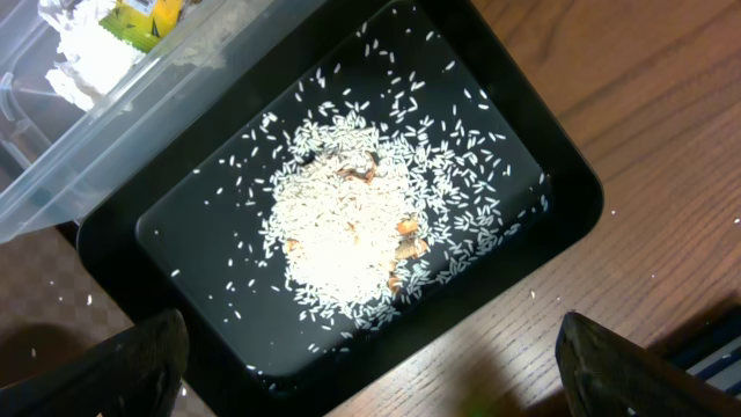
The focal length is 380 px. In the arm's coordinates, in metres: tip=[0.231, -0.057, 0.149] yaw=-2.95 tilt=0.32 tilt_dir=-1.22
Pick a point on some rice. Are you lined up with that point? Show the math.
Rice: pixel (346, 220)
Spot straight below the gripper: (380, 232)
Gap right in the image ≈ -0.022 m
Gap up in the image ≈ 0.007 m
Image right, in the arm's axes = (cos(yaw), sin(yaw)) = (cos(-2.95), sin(-2.95)) = (-0.982, -0.190)
Image up, in the arm's axes = (-sin(yaw), cos(yaw)) = (0.190, -0.982)
Move = gap right · image right + gap up · image up = -0.022 · (-0.982, -0.190) + 0.007 · (0.190, -0.982) = (0.023, -0.003) m
Goal = tip + move = (0.231, -0.057) + (0.023, -0.003) = (0.254, -0.060) m
Distance to move = √(0.023² + (-0.003)²) = 0.023 m
Lined up (within 0.02 m)? 0.023 ≥ 0.02, so no
